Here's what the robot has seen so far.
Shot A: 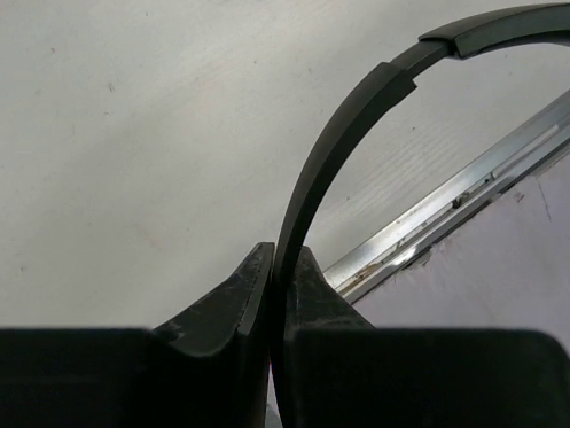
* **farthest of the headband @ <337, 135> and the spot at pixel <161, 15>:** The spot at pixel <161, 15>
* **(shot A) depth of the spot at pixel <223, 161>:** 337mm
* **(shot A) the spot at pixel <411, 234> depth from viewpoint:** 365mm
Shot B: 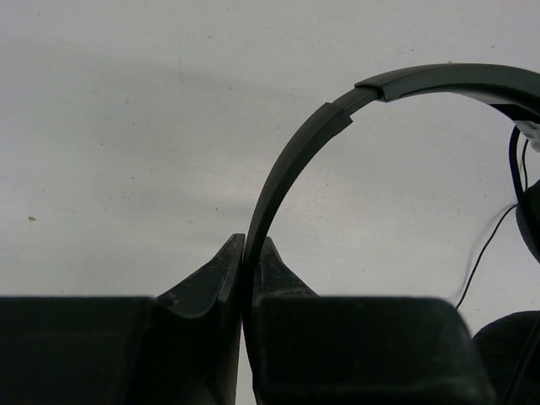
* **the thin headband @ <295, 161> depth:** 98mm
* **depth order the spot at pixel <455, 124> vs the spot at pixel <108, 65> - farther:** The spot at pixel <455, 124>
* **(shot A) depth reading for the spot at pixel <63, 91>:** 317mm
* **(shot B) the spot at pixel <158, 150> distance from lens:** 359mm
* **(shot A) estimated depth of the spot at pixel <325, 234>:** 354mm
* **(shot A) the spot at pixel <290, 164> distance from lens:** 344mm
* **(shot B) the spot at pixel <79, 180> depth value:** 343mm
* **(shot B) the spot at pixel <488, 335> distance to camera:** 151mm
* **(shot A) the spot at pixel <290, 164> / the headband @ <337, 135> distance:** 246mm
